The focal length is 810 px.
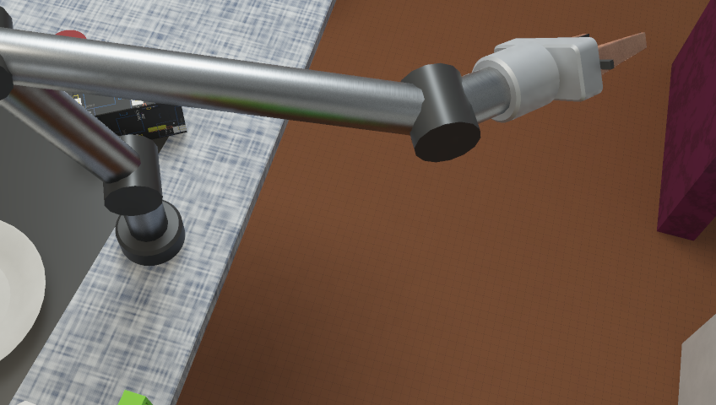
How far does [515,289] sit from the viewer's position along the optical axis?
6.452 feet

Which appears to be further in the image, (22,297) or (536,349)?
(536,349)

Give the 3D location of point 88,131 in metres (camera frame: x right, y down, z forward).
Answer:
(-0.262, -0.069, 0.783)

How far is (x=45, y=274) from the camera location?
977 millimetres

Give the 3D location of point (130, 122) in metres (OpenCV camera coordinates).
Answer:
(-0.294, -0.103, 1.042)

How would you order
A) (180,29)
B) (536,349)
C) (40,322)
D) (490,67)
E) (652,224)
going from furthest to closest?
(652,224) > (536,349) > (180,29) > (40,322) > (490,67)

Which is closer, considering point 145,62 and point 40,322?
point 145,62

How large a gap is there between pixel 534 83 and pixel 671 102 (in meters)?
1.666

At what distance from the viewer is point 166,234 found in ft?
3.199

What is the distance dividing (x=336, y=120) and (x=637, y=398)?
1409mm

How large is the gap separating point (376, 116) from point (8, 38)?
0.314 m

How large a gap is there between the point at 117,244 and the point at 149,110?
17.5 cm

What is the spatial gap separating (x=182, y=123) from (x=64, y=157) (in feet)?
0.526

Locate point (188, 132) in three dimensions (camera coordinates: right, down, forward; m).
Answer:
(-0.230, -0.095, 1.095)

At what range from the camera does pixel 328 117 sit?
2.329 ft

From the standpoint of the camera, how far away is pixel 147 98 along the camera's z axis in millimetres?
693

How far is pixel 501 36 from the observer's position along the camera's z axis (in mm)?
2385

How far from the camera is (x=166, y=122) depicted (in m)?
1.064

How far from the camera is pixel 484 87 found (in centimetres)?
73.9

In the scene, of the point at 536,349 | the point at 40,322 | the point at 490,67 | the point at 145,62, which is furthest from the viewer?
the point at 536,349

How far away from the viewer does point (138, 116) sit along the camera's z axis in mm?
1037

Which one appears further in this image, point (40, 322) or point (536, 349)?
point (536, 349)

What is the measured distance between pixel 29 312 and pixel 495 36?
176.3cm
